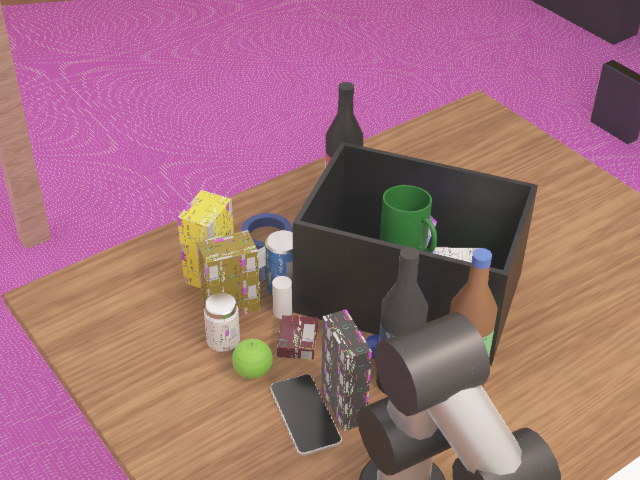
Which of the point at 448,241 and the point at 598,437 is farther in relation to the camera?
the point at 448,241

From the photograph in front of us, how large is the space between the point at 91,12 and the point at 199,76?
0.70m

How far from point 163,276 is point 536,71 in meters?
2.38

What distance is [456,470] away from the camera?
1.45 metres

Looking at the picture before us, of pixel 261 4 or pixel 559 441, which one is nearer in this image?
pixel 559 441

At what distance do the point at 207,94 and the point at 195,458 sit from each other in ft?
7.62

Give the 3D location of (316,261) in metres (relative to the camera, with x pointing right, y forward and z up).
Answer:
(-0.006, 1.794, -0.038)

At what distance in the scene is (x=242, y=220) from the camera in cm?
210.2

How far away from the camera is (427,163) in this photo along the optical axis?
1891mm

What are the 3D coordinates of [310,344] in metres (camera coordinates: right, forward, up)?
(-0.017, 1.802, -0.186)

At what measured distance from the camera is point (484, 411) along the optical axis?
1354 millimetres

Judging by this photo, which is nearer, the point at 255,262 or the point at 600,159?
the point at 255,262

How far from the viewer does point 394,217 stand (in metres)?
1.75

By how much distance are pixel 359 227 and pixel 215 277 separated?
1.217 ft

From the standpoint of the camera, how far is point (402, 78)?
3.87 meters

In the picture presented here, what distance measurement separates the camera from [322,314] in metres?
1.88

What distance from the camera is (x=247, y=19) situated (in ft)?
13.81
